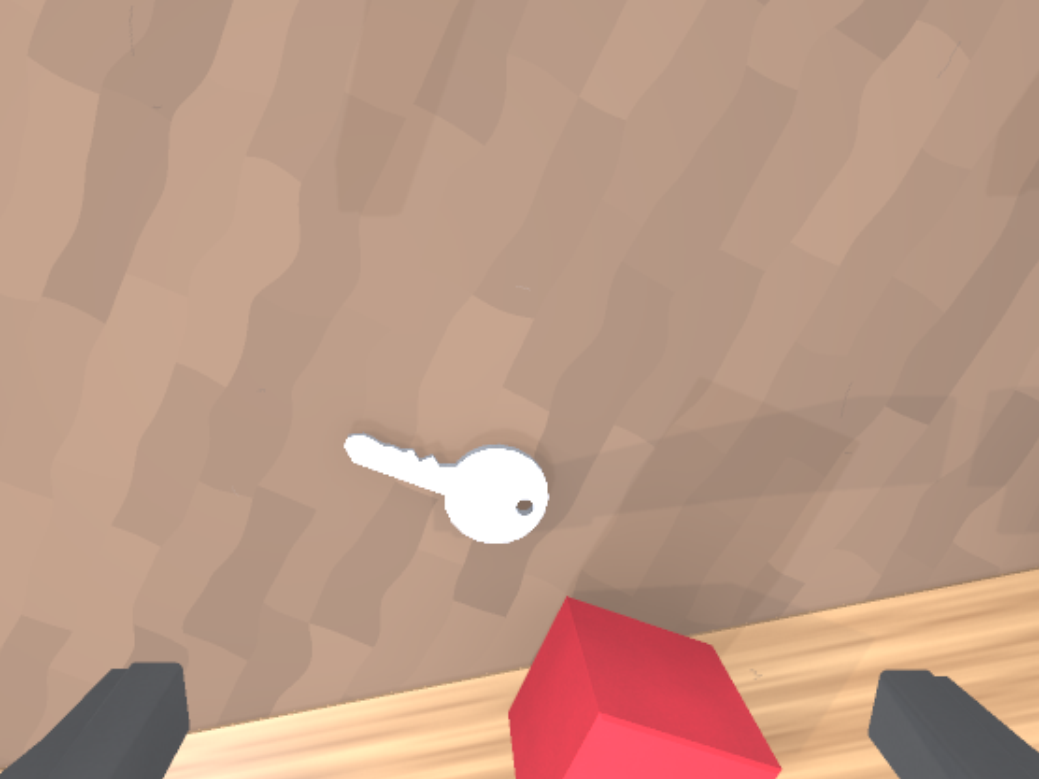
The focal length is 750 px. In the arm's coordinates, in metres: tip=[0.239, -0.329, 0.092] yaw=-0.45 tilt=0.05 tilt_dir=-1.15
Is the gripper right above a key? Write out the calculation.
Key: at (468, 484)
Going straight down, the gripper lands at: (504, 533)
Error right in the image: about -0.008 m
Error up in the image: about 0.012 m
Image right, in the arm's axes = (cos(yaw), sin(yaw)) = (cos(-0.45), sin(-0.45)) = (0.900, -0.435)
Image up, in the arm's axes = (-sin(yaw), cos(yaw)) = (0.435, 0.900)
Move = error right * image right + error up * image up = -0.008 * (0.900, -0.435) + 0.012 * (0.435, 0.900) = (-0.002, 0.014) m
Target = tip + move = (0.239, -0.329) + (-0.002, 0.014) = (0.237, -0.315) m
Length of the move = sqrt((-0.002)^2 + 0.014^2) = 0.014 m
Lined up (within 0.02 m)? 0.014 < 0.02, so yes
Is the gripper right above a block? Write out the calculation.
Block: at (634, 751)
Going straight down, the gripper lands at: (504, 533)
Error right in the image: about 0.023 m
Error up in the image: about -0.025 m
Image right, in the arm's axes = (cos(yaw), sin(yaw)) = (cos(-0.45), sin(-0.45)) = (0.900, -0.435)
Image up, in the arm's axes = (-sin(yaw), cos(yaw)) = (0.435, 0.900)
Move = error right * image right + error up * image up = 0.023 * (0.900, -0.435) + (-0.025) * (0.435, 0.900) = (0.010, -0.033) m
Target = tip + move = (0.239, -0.329) + (0.010, -0.033) = (0.249, -0.362) m
Length of the move = sqrt(0.010^2 + (-0.033)^2) = 0.034 m
Lined up (within 0.02 m)? 0.034 >= 0.02, so no
